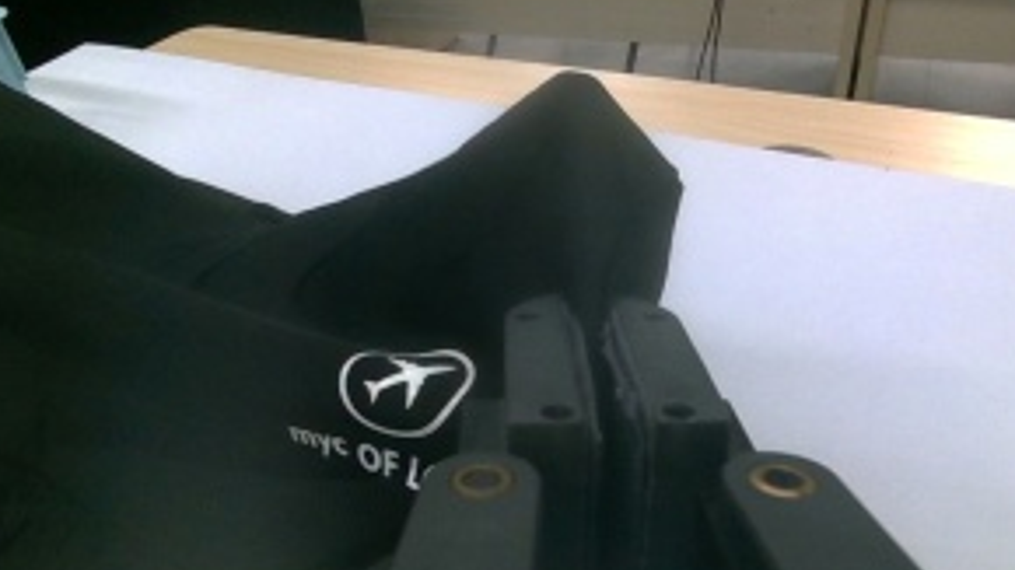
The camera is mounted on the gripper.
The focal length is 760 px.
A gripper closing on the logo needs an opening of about 0.014 metres.
